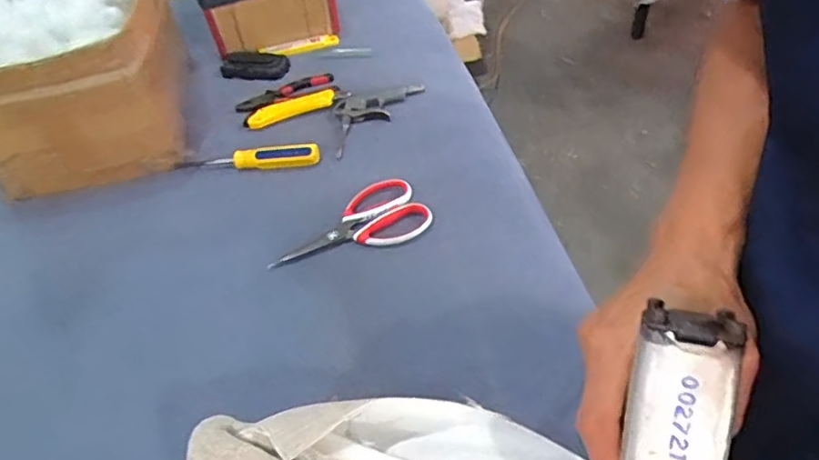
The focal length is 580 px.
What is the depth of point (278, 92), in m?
0.902
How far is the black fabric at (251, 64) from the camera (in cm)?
93.7
